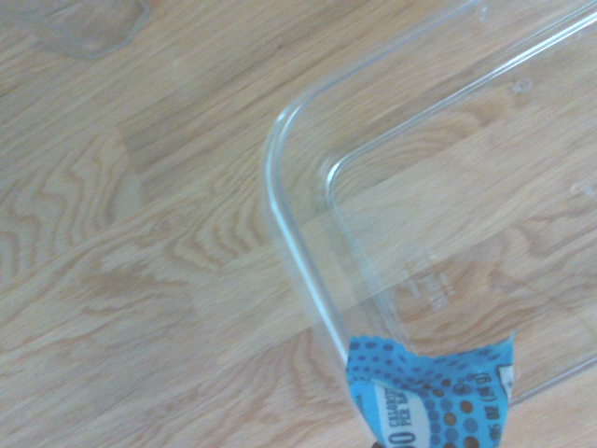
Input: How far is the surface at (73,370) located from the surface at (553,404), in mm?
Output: 253 millimetres
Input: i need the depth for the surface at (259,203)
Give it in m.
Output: 0.309 metres
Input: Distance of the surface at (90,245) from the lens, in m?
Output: 0.322 metres
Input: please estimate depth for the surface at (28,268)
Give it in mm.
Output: 326 millimetres
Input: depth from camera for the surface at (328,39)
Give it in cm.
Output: 31.2 centimetres
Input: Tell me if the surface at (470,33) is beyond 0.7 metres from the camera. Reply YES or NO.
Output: NO
